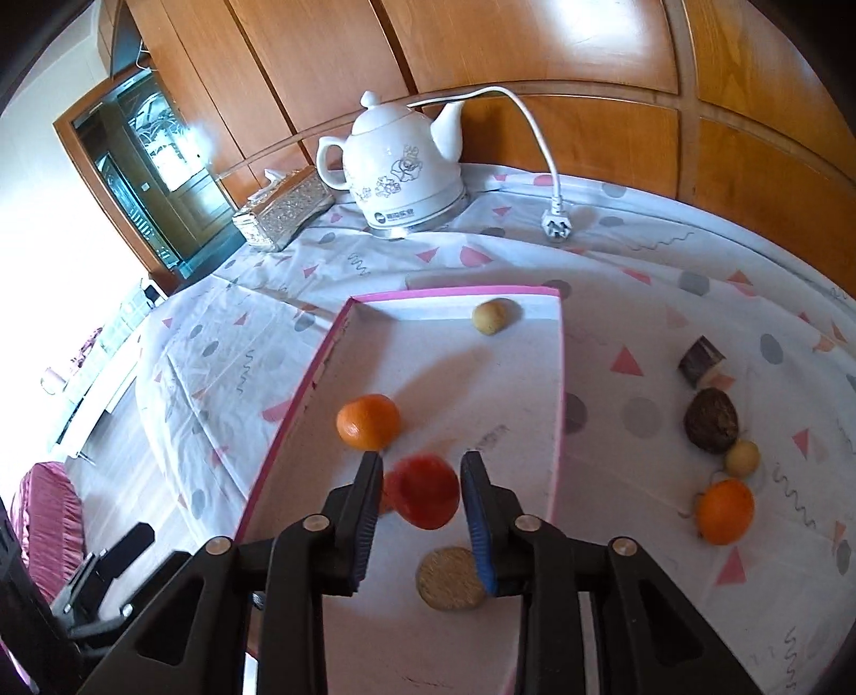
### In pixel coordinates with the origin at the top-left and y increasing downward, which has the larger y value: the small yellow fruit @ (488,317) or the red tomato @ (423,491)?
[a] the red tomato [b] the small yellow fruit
a

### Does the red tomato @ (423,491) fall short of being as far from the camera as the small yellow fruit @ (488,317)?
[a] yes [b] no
a

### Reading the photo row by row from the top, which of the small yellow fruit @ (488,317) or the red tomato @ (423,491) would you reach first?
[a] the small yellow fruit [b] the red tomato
a

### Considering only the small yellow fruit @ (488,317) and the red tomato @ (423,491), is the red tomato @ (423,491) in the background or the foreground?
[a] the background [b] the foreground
b

